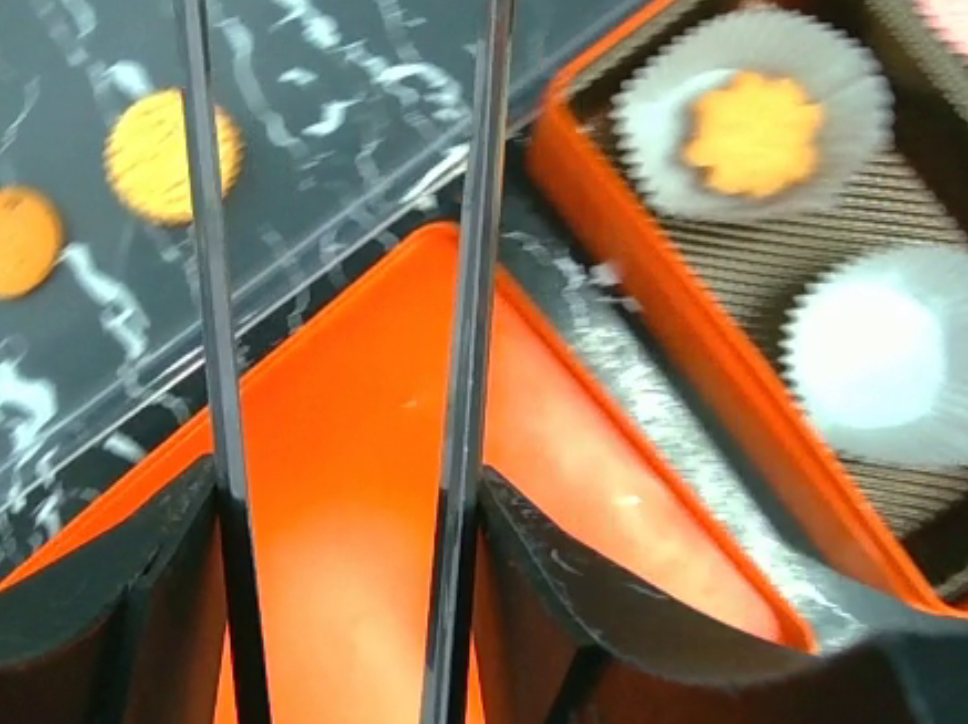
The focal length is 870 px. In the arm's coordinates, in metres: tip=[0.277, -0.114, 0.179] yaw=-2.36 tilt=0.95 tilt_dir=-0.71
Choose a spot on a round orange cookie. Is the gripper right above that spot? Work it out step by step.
Round orange cookie: at (5, 244)
Where the gripper would land: (407, 450)
Error right in the image ≈ -0.152 m
Error up in the image ≈ 0.075 m
Image right, in the arm's axes = (cos(yaw), sin(yaw)) = (cos(-2.36), sin(-2.36)) = (-0.710, -0.704)
Image up, in the arm's axes = (-sin(yaw), cos(yaw)) = (0.704, -0.710)
Move = error right * image right + error up * image up = -0.152 * (-0.710, -0.704) + 0.075 * (0.704, -0.710) = (0.161, 0.054) m
New position = tip + move = (0.277, -0.114) + (0.161, 0.054) = (0.438, -0.060) m
Distance to move = sqrt(0.161^2 + 0.054^2) = 0.170 m
Lined up (within 0.02 m)? 0.170 >= 0.02, so no
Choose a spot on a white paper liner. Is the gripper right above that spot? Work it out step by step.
White paper liner: at (769, 43)
Where the gripper would land: (407, 450)
Error right in the image ≈ 0.120 m
Error up in the image ≈ 0.136 m
Image right, in the arm's axes = (cos(yaw), sin(yaw)) = (cos(-2.36), sin(-2.36)) = (-0.710, -0.704)
Image up, in the arm's axes = (-sin(yaw), cos(yaw)) = (0.704, -0.710)
Move = error right * image right + error up * image up = 0.120 * (-0.710, -0.704) + 0.136 * (0.704, -0.710) = (0.011, -0.181) m
New position = tip + move = (0.277, -0.114) + (0.011, -0.181) = (0.288, -0.295) m
Distance to move = sqrt(0.011^2 + (-0.181)^2) = 0.181 m
Lined up (within 0.02 m)? 0.181 >= 0.02, so no
